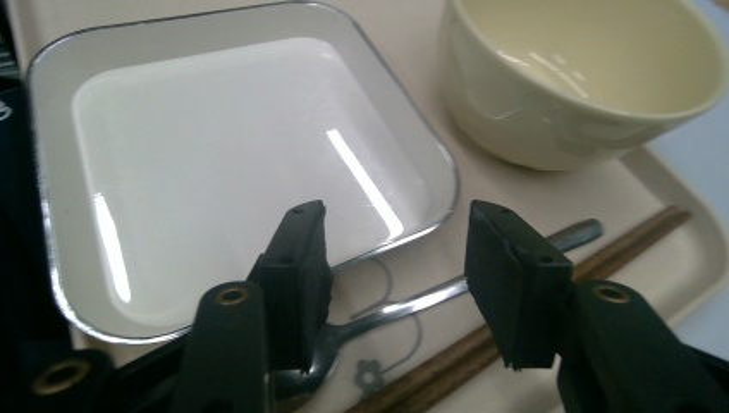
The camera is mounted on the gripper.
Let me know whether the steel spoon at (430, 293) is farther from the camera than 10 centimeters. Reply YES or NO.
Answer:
YES.
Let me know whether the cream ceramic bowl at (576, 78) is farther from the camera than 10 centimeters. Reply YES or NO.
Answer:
YES.
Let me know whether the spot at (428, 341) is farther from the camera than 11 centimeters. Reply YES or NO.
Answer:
YES.
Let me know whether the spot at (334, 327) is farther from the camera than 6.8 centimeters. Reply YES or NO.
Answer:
YES.
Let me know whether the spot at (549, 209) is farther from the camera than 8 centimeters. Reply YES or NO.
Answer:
YES.
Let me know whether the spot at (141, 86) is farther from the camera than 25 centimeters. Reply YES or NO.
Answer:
NO.
